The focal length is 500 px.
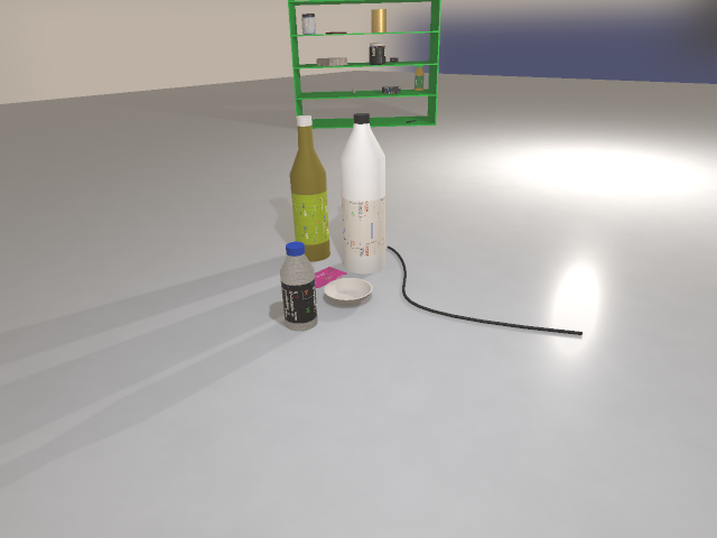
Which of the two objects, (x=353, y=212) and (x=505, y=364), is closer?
(x=505, y=364)

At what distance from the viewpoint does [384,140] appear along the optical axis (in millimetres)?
2307

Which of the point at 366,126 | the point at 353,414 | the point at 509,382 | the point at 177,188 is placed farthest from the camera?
the point at 177,188

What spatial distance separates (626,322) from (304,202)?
2.090ft

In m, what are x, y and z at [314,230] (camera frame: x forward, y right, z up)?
(1.066, -0.094, 0.082)

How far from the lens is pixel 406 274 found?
1.02 meters

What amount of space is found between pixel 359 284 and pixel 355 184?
0.19m

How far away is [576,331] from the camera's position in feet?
2.65

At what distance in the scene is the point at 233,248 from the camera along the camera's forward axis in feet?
3.86

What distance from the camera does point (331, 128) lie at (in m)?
2.65

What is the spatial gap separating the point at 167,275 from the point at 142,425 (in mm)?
465

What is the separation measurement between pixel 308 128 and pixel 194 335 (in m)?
0.46

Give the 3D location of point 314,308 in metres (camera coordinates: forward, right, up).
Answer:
(0.839, -0.074, -0.066)

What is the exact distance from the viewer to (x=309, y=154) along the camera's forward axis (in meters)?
1.02

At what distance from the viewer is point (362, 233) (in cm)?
99.6

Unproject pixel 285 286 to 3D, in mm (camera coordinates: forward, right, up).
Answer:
(812, -119, -28)

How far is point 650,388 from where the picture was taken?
685 millimetres

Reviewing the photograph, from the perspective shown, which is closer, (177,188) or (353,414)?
(353,414)

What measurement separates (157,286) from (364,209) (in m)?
0.44

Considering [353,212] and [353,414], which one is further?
[353,212]

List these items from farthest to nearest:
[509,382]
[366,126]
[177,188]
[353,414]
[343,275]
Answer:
[177,188]
[343,275]
[366,126]
[509,382]
[353,414]

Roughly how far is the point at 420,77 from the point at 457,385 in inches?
93.29

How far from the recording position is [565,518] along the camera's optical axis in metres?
0.51
